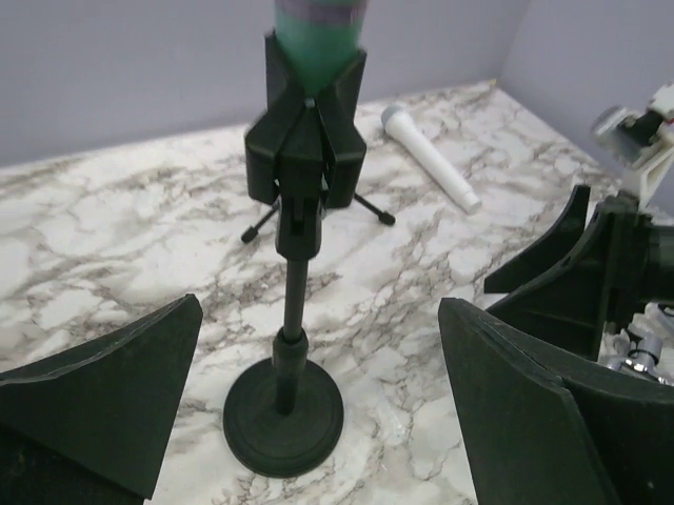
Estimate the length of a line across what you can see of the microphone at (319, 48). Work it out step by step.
Real size ≈ 2.9 cm
Edges: (281, 48), (357, 48)
Apparent size = 357 − 281 = 76 px
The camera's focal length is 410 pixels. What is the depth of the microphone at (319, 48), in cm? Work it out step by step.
Depth = focal length × real size ÷ apparent size = 410 × 2.9 ÷ 76 = 15.6 cm
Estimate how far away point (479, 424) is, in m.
0.112
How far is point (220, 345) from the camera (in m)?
0.418
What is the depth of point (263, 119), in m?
0.140
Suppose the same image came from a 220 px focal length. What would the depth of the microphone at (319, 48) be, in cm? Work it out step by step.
Depth = focal length × real size ÷ apparent size = 220 × 2.9 ÷ 76 = 8.4 cm
